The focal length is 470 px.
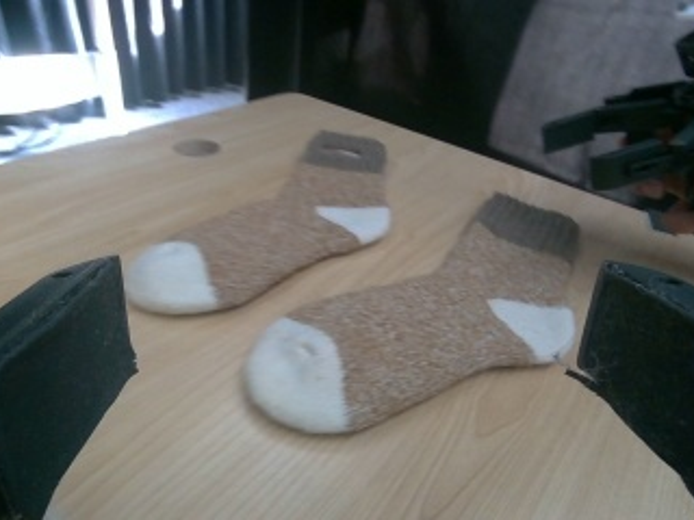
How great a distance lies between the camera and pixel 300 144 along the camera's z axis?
54.5 centimetres

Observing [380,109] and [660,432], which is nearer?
[660,432]

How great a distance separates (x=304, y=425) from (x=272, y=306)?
3.86 inches

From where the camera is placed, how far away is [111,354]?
0.08 metres

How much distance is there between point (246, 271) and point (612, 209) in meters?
0.39

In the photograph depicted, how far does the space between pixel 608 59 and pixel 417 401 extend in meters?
1.16

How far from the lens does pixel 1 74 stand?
1.38m

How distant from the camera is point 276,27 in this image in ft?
4.80

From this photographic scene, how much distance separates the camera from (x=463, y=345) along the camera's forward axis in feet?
0.93

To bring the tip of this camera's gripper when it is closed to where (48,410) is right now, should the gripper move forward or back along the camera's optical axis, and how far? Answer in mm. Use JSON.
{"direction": "back", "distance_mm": 50}

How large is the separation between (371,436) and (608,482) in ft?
0.38

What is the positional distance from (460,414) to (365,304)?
0.281ft

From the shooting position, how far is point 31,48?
4.739 feet

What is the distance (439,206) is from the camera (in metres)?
0.46

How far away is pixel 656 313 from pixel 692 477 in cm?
2.4

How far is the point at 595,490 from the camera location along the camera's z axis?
0.763 feet

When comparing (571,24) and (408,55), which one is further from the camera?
(408,55)

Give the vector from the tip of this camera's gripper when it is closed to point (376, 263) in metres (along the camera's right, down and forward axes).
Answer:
(0.021, -0.005, 0.251)

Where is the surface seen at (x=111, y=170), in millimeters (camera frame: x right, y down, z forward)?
(-229, -88, 440)

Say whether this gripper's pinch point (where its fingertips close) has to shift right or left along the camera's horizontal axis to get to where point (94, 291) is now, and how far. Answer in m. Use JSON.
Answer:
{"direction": "left", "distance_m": 0.043}

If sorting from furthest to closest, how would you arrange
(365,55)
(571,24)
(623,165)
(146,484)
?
(365,55)
(571,24)
(623,165)
(146,484)

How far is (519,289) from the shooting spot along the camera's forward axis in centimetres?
33.5

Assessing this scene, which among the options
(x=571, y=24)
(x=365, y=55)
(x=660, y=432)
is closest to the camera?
(x=660, y=432)

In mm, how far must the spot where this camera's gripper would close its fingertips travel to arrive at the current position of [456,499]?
154

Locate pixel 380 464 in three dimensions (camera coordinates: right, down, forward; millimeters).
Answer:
(16, 98, 226)

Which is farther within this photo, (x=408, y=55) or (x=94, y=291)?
(x=408, y=55)

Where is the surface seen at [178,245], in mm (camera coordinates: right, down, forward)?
(-114, -10, 312)
